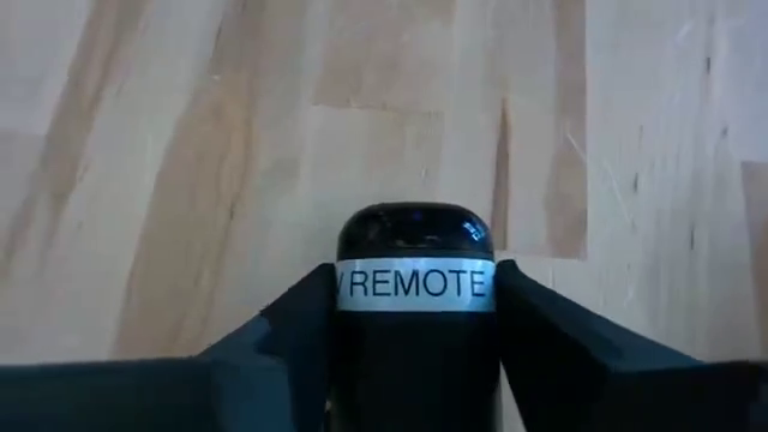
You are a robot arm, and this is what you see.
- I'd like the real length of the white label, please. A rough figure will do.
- around 4 cm
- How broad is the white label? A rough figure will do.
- around 1 cm
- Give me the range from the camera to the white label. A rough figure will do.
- around 8 cm
